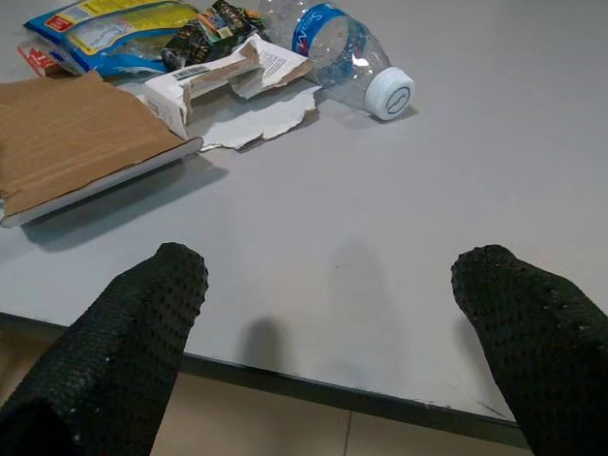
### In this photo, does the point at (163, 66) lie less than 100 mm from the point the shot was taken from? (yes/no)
no

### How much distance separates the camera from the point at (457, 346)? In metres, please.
Looks like 0.14 m.

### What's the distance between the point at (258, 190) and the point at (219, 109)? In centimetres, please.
The distance is about 9 cm.

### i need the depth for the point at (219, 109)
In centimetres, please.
27 cm or so.

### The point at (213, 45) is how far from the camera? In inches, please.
The camera is 13 in from the point at (213, 45).

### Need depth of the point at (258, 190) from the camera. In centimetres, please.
It's 22 cm away.

